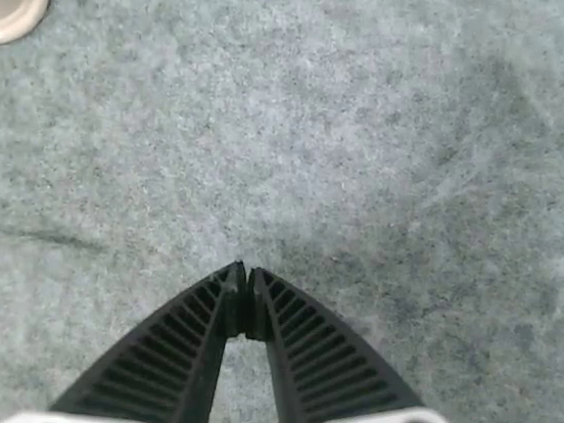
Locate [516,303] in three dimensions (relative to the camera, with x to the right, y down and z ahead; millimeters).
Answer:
(76, 30, 151)

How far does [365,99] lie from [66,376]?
0.446 feet

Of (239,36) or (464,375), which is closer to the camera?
(464,375)

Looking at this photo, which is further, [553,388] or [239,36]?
[239,36]

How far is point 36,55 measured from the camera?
0.549ft

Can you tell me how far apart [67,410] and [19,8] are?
0.15 m

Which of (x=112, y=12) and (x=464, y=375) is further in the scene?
(x=112, y=12)

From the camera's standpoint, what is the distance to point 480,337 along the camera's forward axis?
149 mm

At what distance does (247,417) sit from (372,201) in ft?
0.26

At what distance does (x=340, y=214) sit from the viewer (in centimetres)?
15.7

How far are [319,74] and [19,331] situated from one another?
0.13m

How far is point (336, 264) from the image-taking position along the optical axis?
0.505ft

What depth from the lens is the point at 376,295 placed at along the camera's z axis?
15.2 centimetres

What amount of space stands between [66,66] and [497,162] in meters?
0.16

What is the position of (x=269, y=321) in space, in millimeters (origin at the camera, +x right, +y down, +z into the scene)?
(-3, 27, 113)

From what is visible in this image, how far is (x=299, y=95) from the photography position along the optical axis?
0.542 ft

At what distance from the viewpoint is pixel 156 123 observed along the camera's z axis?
0.536 ft

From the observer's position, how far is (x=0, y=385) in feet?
0.48

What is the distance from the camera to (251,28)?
0.17 meters

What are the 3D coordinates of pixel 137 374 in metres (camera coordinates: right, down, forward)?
(-0.028, 0.032, 0.090)

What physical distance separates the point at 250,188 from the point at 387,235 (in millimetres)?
49
